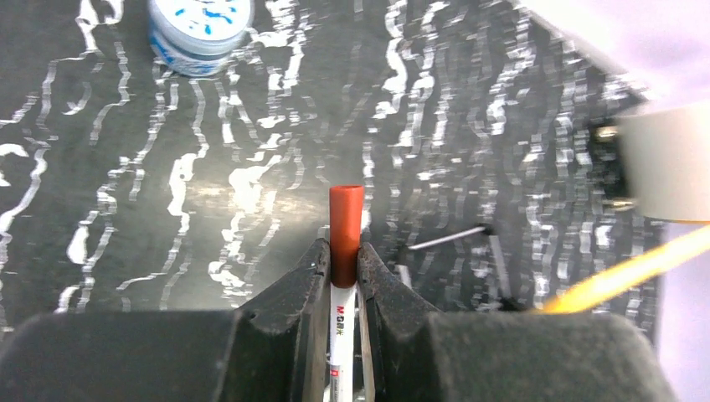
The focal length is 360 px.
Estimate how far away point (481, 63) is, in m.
0.475
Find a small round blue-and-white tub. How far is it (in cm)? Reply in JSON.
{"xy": [201, 25], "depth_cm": 23.9}
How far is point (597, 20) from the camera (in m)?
0.560
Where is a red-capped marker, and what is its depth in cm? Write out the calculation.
Position in the image: (346, 219)
Edges: (330, 237), (360, 237)
Size in the image = 360 − 330 = 30 px
Physical size ≈ 1.1 cm
Depth = focal length × physical size / size in the image = 360 × 1.1 / 30 = 13.2 cm
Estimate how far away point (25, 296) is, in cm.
24.5
